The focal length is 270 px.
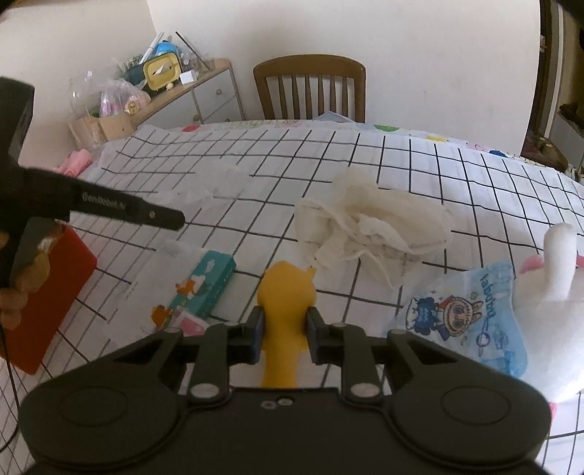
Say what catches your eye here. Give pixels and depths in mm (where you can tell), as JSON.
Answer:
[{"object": "white packet", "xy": [157, 270], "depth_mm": 224}, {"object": "crumpled cream cloth", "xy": [369, 227], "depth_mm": 197}, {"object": "red box", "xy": [47, 292]}, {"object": "white plush rabbit", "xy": [558, 263]}, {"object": "teal box", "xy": [204, 285], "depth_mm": 209}, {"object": "yellow soft toy", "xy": [287, 289], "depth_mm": 141}]

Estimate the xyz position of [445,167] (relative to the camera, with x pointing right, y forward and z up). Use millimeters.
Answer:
(203, 297, 106)

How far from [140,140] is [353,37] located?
2.701 ft

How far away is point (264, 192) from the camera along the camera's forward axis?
1.021 feet

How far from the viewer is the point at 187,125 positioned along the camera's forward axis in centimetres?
80.2

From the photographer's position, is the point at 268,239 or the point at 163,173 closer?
the point at 268,239

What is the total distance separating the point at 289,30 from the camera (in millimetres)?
788

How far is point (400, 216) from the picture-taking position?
19.9 cm

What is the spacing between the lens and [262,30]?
810 millimetres

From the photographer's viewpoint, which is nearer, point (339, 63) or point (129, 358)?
point (129, 358)

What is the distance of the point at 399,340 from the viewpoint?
0.265 ft

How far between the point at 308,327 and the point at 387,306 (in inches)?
3.91

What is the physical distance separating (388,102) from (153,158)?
903 mm

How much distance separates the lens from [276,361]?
0.128 metres

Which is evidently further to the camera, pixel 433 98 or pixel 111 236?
pixel 433 98

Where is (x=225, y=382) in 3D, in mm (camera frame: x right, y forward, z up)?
(-15, 60, -33)

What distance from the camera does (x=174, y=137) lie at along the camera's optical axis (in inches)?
19.05

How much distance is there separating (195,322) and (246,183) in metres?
0.200
